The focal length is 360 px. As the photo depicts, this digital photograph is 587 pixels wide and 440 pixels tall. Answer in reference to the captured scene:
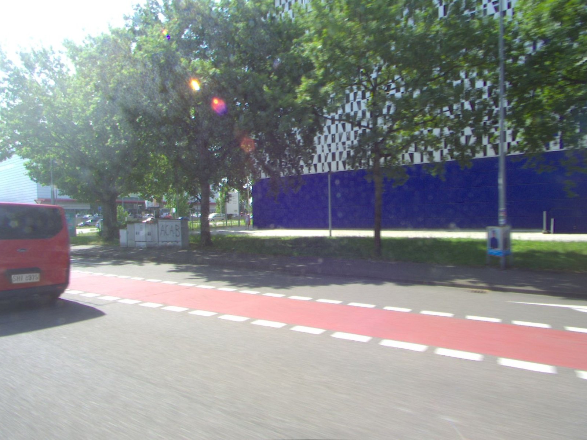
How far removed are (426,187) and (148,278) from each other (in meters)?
21.6

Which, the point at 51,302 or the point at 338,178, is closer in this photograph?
the point at 51,302

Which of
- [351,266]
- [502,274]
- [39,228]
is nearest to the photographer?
[39,228]

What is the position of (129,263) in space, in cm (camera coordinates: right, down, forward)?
(-675, 171, 1514)

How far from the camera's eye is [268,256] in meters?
15.8

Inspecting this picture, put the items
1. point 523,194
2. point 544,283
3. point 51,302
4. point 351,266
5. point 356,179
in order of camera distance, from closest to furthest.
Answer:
point 51,302 < point 544,283 < point 351,266 < point 523,194 < point 356,179

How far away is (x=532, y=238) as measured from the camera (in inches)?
716

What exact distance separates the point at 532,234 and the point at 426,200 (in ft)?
25.5

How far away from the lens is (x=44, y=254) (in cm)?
696

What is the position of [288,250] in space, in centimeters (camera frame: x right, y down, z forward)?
(-24, 139, 1679)

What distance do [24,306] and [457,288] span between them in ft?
30.9

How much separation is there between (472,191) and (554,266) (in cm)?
1535

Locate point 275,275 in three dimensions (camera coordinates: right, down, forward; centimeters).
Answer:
(-56, 165, 1121)

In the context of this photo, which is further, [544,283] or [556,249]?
[556,249]

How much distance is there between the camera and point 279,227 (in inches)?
1364

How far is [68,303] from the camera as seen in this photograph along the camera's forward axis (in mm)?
7305

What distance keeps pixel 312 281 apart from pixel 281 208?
24577mm

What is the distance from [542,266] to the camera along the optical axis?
10.5 m

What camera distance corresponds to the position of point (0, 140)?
2377cm

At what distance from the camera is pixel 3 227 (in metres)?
7.72

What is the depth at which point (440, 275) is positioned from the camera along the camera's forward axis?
33.0 ft

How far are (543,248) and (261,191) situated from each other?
25.6 meters
